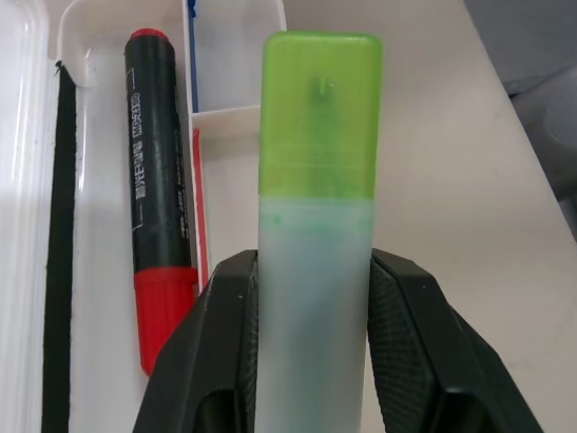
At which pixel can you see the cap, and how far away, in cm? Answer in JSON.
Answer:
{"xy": [321, 115], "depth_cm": 8.8}

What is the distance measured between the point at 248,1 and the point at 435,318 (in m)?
0.15

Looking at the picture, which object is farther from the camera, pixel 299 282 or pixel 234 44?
pixel 234 44

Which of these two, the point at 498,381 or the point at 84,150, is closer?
the point at 498,381

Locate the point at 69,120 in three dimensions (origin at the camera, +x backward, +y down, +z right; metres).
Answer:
(-0.159, -0.037, -0.084)

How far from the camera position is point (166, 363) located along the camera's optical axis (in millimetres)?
63

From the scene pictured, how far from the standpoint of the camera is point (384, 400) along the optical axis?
7.9 centimetres

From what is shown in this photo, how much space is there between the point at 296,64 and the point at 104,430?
0.12 m

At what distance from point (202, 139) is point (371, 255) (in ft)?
0.29

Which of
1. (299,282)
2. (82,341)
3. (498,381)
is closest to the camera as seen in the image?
(498,381)

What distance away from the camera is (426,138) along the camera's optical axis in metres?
0.16

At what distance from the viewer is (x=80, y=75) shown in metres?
0.17

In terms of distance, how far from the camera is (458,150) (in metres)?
0.16

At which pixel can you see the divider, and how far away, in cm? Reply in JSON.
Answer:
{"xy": [197, 188], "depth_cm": 14.0}

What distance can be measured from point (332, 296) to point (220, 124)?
8.6 centimetres

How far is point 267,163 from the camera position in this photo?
0.09 metres

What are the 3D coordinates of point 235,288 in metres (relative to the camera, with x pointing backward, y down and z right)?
(-0.075, 0.013, -0.010)

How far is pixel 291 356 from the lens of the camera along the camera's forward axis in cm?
8.9

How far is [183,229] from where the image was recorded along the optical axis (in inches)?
5.44
